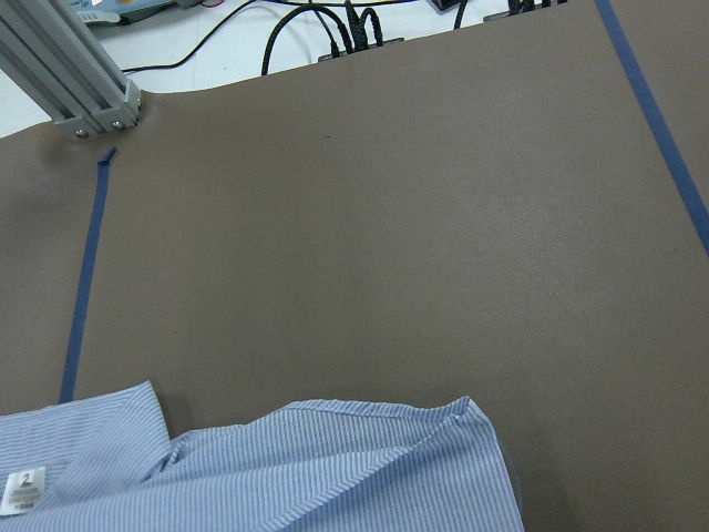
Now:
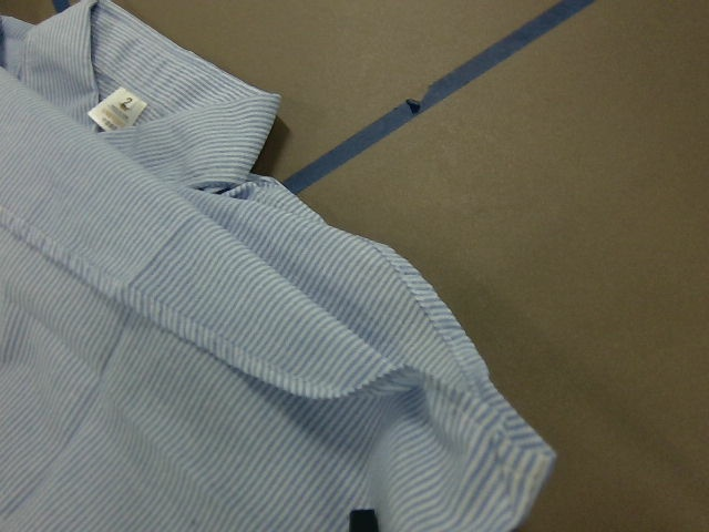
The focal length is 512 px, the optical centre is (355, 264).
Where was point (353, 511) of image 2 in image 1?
out of view
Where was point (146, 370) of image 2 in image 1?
out of view
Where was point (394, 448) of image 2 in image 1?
out of view
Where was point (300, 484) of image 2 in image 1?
out of view
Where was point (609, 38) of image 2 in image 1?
out of view
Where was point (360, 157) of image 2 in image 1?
out of view
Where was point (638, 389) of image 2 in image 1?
out of view
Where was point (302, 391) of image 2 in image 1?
out of view
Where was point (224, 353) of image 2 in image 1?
out of view
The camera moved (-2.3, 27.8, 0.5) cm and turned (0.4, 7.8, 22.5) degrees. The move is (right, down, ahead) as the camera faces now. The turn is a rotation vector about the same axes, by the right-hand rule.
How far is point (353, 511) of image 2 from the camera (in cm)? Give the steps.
In image 1: out of view, so can't triangulate
Depth by eye ≈ 16.3 cm
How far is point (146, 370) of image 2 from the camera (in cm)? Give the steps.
In image 1: out of view, so can't triangulate
Depth by eye ≈ 18.7 cm
